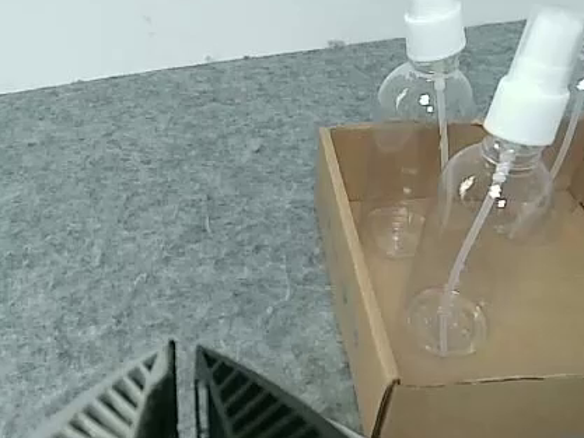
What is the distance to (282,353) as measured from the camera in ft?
1.09

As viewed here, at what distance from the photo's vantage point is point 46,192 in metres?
0.41

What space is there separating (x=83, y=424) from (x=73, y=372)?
0.23 metres

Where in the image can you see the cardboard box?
(356, 281)

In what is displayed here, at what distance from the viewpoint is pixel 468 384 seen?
0.816ft

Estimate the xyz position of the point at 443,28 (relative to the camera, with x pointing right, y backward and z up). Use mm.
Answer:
(65, -284, 82)

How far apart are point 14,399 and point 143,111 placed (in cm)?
25.4

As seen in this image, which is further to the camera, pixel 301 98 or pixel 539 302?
pixel 301 98

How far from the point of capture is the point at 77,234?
1.271ft

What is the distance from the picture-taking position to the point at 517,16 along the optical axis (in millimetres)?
627

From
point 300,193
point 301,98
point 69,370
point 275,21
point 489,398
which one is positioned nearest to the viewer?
point 489,398

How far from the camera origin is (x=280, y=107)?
49.1cm

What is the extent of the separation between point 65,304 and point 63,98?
213 mm

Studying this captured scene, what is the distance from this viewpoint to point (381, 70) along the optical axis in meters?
0.53

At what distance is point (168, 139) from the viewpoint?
459 millimetres

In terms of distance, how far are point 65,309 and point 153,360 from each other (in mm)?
247

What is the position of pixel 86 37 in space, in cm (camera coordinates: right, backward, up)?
(-17.6, -53.8, 15.5)

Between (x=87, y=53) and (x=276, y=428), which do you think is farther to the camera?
(x=87, y=53)
